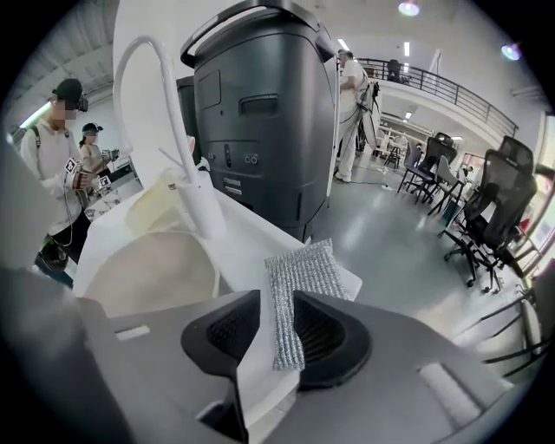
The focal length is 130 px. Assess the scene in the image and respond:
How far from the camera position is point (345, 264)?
80.5 cm

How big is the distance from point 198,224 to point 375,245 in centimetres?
116.5

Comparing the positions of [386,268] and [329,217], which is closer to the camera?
[386,268]

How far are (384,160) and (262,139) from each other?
4.418 meters

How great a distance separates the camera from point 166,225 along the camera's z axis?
32.0cm

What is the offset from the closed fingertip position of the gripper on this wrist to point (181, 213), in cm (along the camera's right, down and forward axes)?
(-23.9, -8.3, 18.5)

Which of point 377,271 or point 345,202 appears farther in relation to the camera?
point 345,202

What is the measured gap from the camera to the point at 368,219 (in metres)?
1.121

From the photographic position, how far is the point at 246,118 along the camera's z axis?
0.321m

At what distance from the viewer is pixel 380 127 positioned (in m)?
2.942

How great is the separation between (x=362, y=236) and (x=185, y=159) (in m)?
1.187

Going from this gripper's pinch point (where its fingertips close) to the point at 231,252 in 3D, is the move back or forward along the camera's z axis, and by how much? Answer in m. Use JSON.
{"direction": "forward", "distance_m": 0.099}

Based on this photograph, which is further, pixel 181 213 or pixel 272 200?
pixel 272 200

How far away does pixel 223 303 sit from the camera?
0.236 ft

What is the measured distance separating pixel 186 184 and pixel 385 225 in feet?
4.820

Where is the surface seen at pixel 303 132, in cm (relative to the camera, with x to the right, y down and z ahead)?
(7.4, -26.0, 31.7)

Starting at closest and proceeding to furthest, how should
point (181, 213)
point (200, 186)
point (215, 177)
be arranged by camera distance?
1. point (200, 186)
2. point (181, 213)
3. point (215, 177)

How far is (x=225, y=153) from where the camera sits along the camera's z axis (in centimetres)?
44.4

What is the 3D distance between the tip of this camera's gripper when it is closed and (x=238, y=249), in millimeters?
117

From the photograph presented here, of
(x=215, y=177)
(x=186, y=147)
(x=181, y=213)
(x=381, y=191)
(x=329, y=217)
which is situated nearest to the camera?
(x=186, y=147)

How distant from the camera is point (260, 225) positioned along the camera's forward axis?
21.8 cm

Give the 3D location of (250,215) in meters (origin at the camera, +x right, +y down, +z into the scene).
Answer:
(-0.049, -0.018, 0.234)

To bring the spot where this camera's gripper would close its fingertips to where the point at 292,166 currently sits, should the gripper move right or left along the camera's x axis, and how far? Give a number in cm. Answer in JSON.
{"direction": "right", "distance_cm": 5.3}

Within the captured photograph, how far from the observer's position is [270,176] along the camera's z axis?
1.345 feet

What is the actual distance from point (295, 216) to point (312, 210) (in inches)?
4.40

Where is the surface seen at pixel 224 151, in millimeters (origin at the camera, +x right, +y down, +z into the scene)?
(-203, -283, 440)

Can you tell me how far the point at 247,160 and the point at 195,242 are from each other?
0.319 metres
